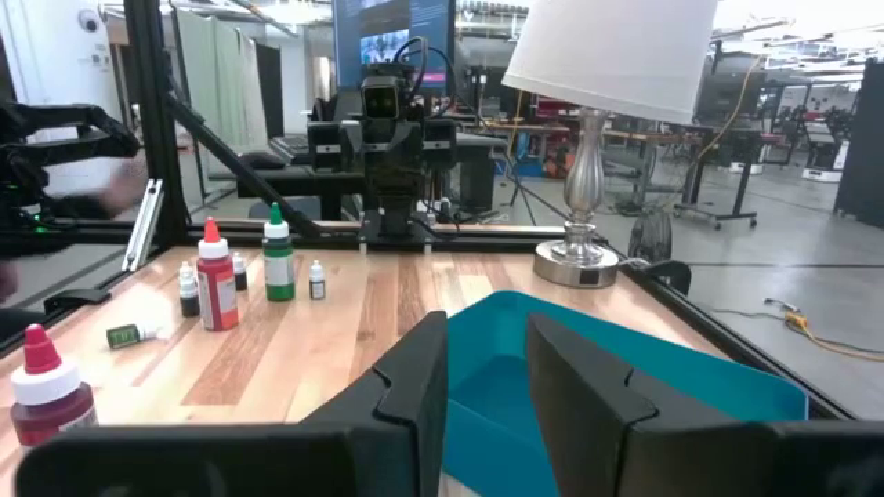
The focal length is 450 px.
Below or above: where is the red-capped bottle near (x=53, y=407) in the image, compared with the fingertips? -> Below
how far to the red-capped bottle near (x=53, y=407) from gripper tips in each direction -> Left 22.1 centimeters, then down 10.8 centimeters, then forward 9.8 centimeters
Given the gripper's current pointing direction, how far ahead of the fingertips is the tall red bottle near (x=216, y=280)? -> 32.6 centimeters
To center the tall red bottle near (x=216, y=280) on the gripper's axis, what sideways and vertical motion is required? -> Left 24.6 centimeters, then down 13.5 centimeters
